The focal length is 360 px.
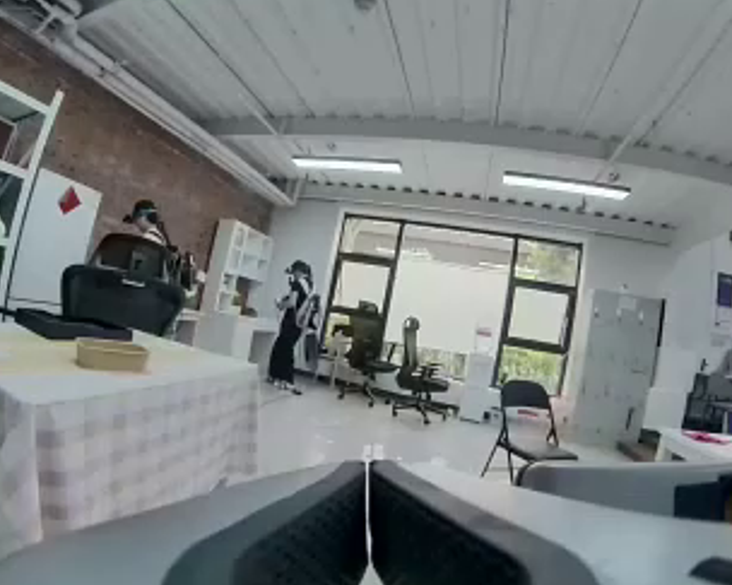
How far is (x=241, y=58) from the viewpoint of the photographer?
2584 millimetres

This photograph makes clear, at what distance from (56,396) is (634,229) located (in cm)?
557.6

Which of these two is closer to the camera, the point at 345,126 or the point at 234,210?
the point at 345,126

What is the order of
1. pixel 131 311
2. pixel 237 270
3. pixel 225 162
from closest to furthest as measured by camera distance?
pixel 131 311
pixel 225 162
pixel 237 270

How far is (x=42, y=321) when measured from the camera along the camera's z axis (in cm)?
77.8

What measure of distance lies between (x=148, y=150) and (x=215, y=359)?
10.170ft

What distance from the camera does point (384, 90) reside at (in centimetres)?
277.4

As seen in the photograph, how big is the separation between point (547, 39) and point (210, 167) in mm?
3736

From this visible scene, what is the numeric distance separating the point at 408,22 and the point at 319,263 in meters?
3.451

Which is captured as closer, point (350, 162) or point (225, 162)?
point (350, 162)

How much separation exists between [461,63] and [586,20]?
0.899 metres

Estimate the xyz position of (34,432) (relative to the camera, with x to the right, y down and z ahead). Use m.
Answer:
(-0.485, 0.208, 0.405)

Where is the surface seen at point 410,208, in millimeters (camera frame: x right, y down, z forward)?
(612, -1159, 4888)

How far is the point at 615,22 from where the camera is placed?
154.3 cm

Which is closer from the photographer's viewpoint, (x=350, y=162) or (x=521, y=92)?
(x=521, y=92)

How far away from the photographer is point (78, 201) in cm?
204.3

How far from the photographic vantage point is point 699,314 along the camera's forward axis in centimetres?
371.7

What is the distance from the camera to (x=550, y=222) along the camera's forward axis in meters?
4.446

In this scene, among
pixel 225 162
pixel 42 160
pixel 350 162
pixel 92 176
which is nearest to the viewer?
pixel 42 160

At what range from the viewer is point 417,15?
191.4 cm

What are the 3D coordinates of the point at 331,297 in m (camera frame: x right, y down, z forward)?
(-0.488, 0.068, 5.043)

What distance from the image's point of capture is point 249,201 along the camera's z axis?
4.908 meters

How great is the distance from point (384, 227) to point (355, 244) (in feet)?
1.547
